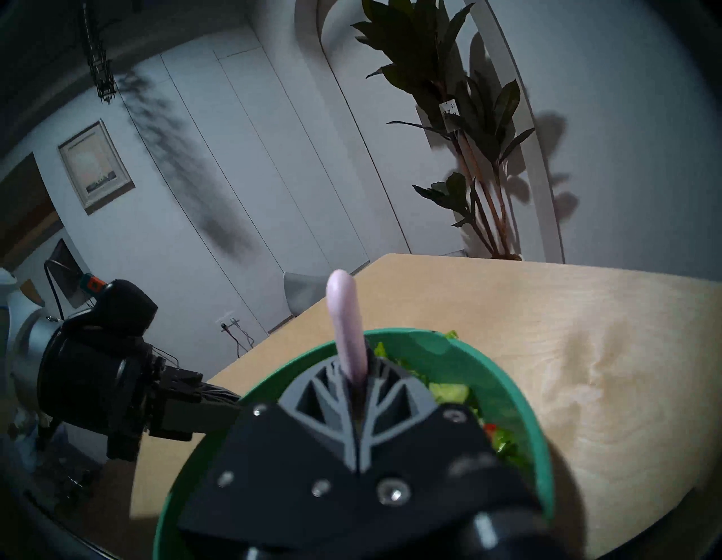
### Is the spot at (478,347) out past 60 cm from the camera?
No.

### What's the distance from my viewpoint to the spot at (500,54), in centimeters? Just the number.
98.1

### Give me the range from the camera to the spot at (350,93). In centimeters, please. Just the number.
193.1

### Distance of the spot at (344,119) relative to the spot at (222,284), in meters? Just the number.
1.599

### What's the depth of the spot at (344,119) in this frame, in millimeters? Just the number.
2018

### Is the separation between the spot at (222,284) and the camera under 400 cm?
Yes.

